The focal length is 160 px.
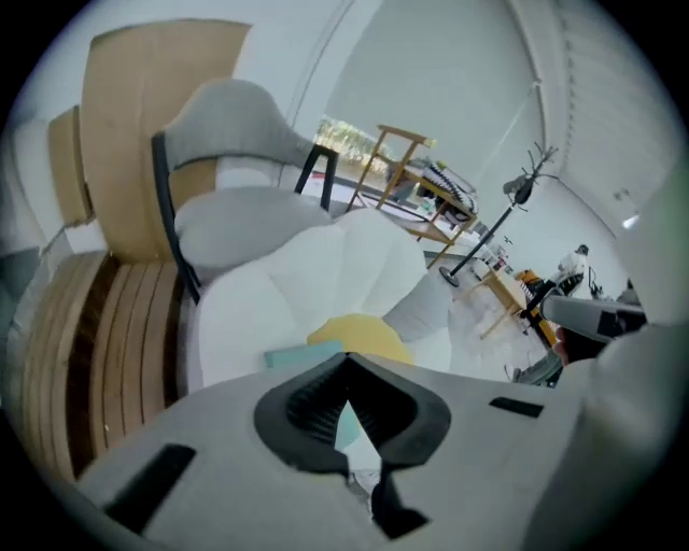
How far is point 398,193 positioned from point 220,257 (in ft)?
4.596

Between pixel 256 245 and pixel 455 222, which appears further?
pixel 455 222

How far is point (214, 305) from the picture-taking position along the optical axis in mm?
233

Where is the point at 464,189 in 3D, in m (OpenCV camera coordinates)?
(0.560, -0.401, 0.609)

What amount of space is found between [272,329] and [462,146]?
1.753 meters

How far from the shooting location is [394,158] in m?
0.930

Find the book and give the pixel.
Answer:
(301, 354)

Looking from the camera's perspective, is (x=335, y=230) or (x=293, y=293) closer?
(x=293, y=293)

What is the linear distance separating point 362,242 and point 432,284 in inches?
16.15

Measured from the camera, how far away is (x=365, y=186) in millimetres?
1112

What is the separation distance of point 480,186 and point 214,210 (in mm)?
2365

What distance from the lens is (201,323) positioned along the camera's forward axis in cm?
21.5

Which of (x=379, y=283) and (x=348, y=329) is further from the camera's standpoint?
(x=379, y=283)

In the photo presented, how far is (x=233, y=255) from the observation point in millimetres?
287

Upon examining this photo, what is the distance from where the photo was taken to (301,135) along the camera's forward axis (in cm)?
51.0

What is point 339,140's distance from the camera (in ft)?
2.614

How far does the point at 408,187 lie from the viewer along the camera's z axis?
123.3 centimetres

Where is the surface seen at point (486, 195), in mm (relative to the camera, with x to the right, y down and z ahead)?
(1829, -1040, 1587)
